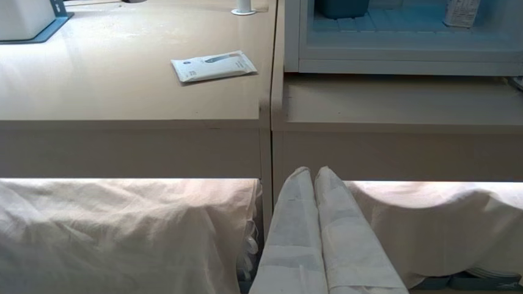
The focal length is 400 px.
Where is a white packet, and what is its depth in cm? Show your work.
Pixel: (222, 65)
Edges: (176, 72), (250, 61)
Apparent size = sqrt((250 - 176)**2 + (72 - 61)**2) = 75 px
Real size ~ 12.1 cm
Distance = focal length * real size / apparent size = 400 * 12.1 / 75 = 64.5 cm
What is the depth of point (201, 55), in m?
0.69
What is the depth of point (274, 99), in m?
0.51
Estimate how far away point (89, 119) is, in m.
0.53
